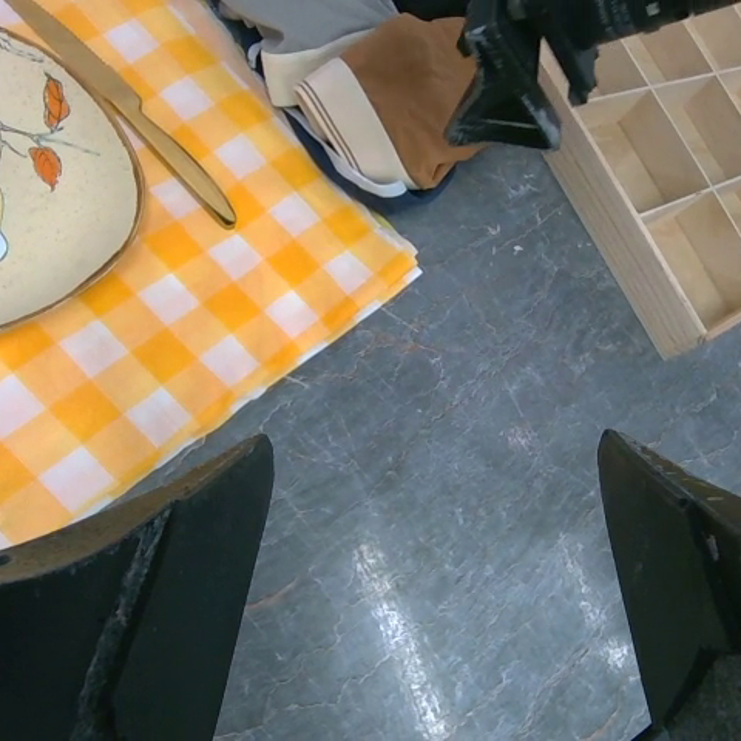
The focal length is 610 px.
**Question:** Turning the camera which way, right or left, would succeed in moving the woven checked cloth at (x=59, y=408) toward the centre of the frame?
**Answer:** Left.

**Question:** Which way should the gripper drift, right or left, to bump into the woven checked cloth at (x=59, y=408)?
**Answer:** Left.

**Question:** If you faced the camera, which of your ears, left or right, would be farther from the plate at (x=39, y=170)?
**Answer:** Left.

